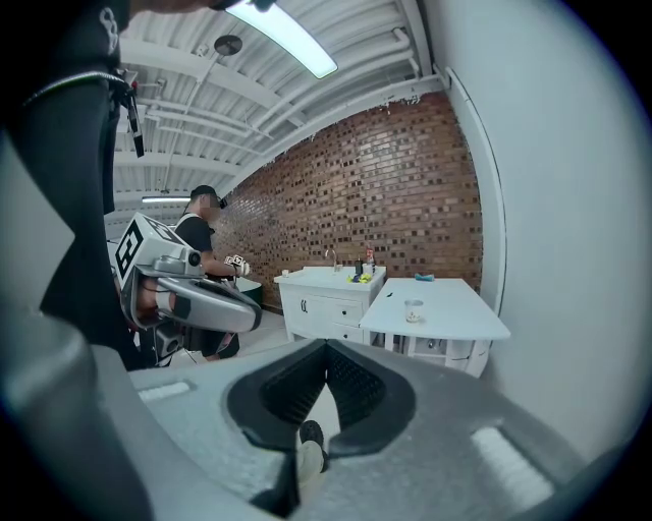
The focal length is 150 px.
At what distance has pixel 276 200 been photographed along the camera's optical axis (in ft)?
6.863

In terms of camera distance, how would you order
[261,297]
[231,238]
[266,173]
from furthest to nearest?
[231,238] → [261,297] → [266,173]

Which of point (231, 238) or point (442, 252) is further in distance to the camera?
point (231, 238)

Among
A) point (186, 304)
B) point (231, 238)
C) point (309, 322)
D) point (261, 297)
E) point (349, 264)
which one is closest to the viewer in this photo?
point (186, 304)

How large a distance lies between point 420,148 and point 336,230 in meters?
1.140

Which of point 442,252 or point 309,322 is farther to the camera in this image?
point 309,322

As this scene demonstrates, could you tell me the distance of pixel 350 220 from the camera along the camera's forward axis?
152.8cm

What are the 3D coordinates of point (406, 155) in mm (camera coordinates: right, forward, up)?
(708, 1131, 946)

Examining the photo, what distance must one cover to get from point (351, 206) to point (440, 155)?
0.946 m

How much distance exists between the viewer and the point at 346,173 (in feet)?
4.825

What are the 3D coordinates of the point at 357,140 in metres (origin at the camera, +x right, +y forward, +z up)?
(0.303, 1.349, 1.246)

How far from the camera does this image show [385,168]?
49.50 inches

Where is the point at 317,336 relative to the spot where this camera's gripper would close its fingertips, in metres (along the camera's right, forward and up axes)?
(-0.094, 1.278, -0.674)

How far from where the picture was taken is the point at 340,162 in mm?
1486

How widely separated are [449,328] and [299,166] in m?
2.151

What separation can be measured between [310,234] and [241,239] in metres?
1.761

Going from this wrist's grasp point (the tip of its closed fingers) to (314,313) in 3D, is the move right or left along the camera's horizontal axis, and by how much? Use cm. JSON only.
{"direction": "left", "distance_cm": 11.7}

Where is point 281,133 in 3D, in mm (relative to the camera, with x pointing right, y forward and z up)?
(-692, 1871, 1905)

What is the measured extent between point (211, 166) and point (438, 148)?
11.528 ft

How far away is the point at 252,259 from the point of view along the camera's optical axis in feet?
8.727

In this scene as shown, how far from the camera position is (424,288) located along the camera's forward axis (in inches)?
35.91

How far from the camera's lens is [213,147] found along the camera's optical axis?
6.229ft

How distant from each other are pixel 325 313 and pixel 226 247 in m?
3.207

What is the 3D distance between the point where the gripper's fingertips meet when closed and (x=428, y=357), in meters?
0.757

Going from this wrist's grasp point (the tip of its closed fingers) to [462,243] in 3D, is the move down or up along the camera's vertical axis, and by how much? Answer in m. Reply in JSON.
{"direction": "up", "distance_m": 0.191}

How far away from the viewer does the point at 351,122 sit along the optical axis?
4.374 feet

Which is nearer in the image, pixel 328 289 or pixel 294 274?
pixel 328 289
